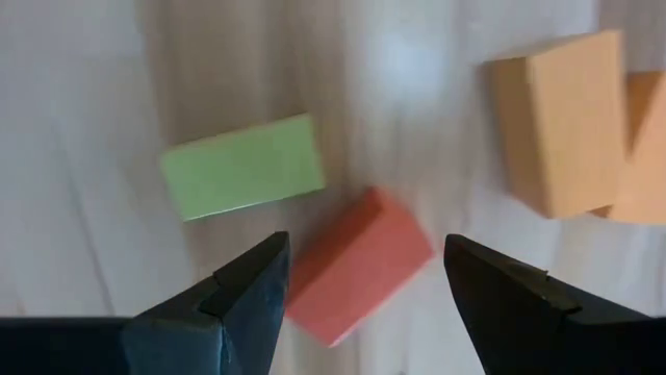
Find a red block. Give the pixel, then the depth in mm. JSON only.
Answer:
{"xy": [358, 259], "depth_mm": 128}

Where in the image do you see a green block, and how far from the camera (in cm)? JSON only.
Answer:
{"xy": [241, 166], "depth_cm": 13.1}

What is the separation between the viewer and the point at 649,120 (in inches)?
4.96

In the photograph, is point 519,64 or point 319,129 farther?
point 319,129

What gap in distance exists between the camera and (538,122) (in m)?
0.113

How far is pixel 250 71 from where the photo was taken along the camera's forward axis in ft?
0.439

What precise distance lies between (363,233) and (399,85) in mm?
61

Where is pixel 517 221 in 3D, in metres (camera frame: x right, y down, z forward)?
(0.082, 0.014, 0.155)

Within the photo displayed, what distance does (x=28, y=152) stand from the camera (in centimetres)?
14.3

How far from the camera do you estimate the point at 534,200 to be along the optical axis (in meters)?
0.132

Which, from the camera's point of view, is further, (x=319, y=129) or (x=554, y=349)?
(x=319, y=129)

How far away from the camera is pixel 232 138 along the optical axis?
12.8 cm

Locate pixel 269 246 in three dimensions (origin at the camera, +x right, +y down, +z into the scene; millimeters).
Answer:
(-19, 16, 94)

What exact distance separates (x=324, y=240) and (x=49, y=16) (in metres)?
0.138

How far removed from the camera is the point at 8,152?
14.3 cm

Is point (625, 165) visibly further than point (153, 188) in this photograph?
No

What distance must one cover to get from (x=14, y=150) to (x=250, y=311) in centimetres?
14.6

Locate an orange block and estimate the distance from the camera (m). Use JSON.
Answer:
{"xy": [563, 123], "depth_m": 0.113}

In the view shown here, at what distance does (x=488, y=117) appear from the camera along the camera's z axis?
140 mm

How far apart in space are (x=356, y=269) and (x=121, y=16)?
131 millimetres
